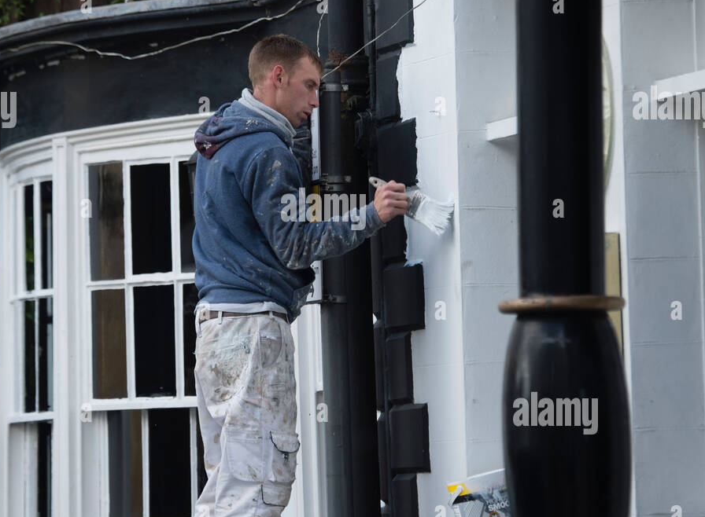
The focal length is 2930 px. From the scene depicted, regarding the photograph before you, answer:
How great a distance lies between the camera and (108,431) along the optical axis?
14.8 meters

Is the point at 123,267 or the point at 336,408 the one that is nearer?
the point at 336,408

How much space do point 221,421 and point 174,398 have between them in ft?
14.7

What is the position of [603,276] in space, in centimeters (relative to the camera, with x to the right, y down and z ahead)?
(51, 4, 593)

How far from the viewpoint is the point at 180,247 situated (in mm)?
14398

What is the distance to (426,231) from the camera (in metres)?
11.3

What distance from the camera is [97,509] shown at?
14.9 meters

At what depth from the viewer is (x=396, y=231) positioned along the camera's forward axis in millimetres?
11674

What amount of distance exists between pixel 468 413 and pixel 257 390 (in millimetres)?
1385

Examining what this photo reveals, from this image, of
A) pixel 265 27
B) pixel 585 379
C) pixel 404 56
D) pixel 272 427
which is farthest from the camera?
pixel 265 27

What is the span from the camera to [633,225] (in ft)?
31.3

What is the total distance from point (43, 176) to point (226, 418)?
5.92 meters

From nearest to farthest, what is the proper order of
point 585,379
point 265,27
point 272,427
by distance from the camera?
point 585,379 < point 272,427 < point 265,27

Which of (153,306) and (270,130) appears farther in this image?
(153,306)

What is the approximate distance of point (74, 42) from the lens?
48.3 ft

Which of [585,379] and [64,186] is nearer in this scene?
[585,379]

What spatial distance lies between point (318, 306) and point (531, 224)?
739 centimetres

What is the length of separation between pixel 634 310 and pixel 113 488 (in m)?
5.77

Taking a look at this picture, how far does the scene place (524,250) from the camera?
235 inches

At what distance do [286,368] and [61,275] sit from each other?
5091 millimetres

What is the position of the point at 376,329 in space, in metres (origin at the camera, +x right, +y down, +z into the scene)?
(0.10, 0.29, 12.10)

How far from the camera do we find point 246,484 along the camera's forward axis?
9.66m

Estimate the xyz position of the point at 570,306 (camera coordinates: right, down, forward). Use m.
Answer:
(0.43, 0.09, 5.74)
